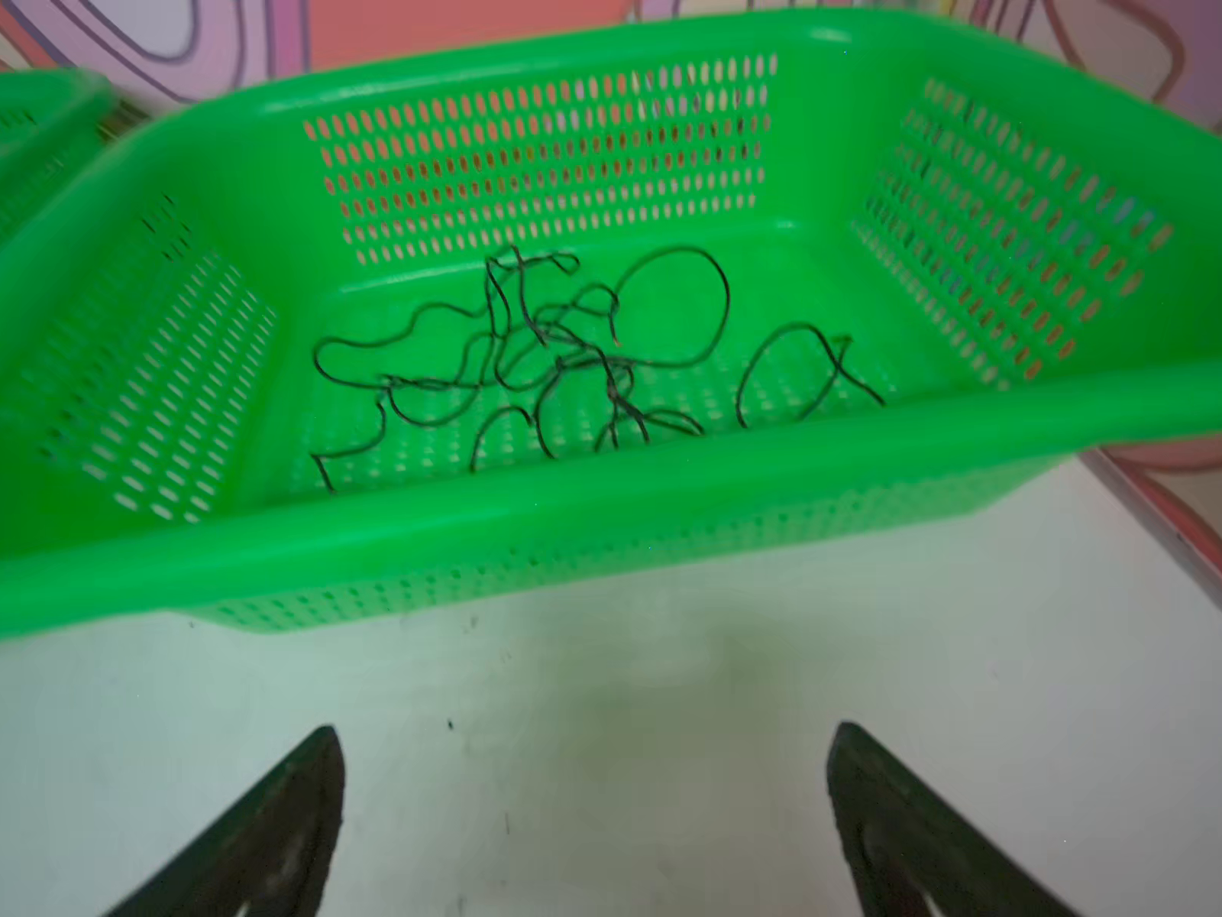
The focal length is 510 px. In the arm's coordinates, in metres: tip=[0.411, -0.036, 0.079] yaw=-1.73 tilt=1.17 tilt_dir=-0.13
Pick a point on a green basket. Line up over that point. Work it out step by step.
Green basket: pixel (1068, 278)
Where the gripper would land: (596, 813)
Error right in the image ~ 0.173 m
Error up in the image ~ 0.144 m
Image right, in the arm's axes = (cos(yaw), sin(yaw)) = (cos(-1.73), sin(-1.73)) = (-0.159, -0.987)
Image up, in the arm's axes = (-sin(yaw), cos(yaw)) = (0.987, -0.159)
Move = error right * image right + error up * image up = 0.173 * (-0.159, -0.987) + 0.144 * (0.987, -0.159) = (0.115, -0.194) m
Target = tip + move = (0.411, -0.036) + (0.115, -0.194) = (0.526, -0.230) m
Distance to move = sqrt(0.115**2 + (-0.194)**2) = 0.226 m
Lined up before moving (within 0.02 m)? 0.226 >= 0.02, so no
